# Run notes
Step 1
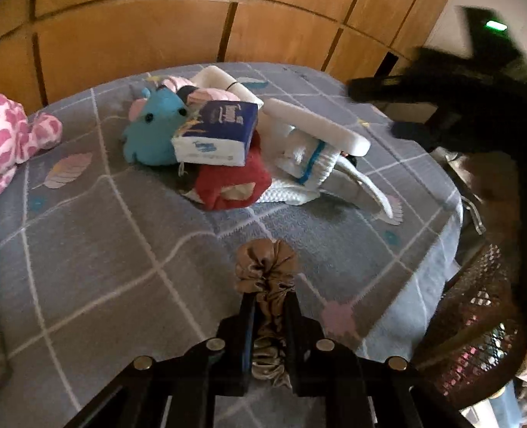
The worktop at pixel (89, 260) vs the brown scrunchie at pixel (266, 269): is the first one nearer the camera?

no

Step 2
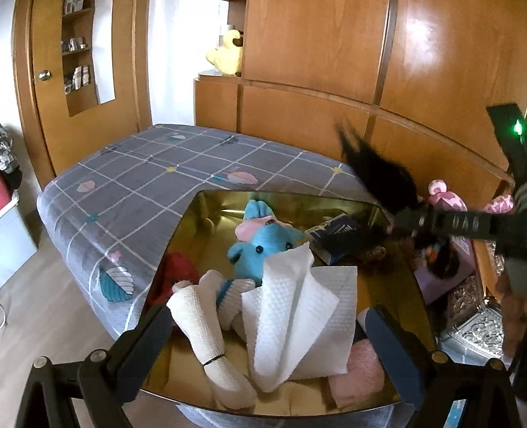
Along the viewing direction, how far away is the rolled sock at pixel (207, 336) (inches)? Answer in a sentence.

The z-distance from the camera to the rolled sock at pixel (207, 336) is 6.1 in.

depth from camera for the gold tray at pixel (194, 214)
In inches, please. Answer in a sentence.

From the lens, the gold tray at pixel (194, 214) is about 12.7 in away.

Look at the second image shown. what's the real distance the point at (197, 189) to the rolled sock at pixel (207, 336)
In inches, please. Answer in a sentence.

distance from the point at (197, 189) to the rolled sock at pixel (207, 336) is roughly 12.7 in

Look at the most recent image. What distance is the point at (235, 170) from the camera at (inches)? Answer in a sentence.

Along the camera's viewing axis, the point at (235, 170) is 19.6 in out.

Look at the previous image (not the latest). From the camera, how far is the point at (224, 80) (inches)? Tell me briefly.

The depth of the point at (224, 80) is 10.6 in.

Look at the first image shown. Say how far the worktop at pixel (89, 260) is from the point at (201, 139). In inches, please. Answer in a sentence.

A string stretched from the worktop at pixel (89, 260) to the point at (201, 139) would measure 4.7 in.

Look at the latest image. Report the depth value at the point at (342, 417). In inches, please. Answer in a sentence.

The distance from the camera to the point at (342, 417) is 5.9 in.

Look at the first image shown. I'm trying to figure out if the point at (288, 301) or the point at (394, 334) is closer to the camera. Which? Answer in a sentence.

Checking the point at (288, 301) against the point at (394, 334), the one with less depth is the point at (288, 301).

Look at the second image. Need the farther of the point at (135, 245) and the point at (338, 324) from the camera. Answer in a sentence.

Ranking the point at (135, 245) and the point at (338, 324) by depth, the farther comes out as the point at (135, 245).

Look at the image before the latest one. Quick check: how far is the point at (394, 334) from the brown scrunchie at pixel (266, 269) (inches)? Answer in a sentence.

Between the point at (394, 334) and the brown scrunchie at pixel (266, 269), the distance is 5.5 in.

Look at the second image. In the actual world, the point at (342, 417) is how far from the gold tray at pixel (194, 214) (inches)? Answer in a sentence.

The distance from the point at (342, 417) to the gold tray at pixel (194, 214) is 12.1 in.

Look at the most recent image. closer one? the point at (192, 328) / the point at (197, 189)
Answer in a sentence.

Checking the point at (192, 328) against the point at (197, 189), the one with less depth is the point at (192, 328).

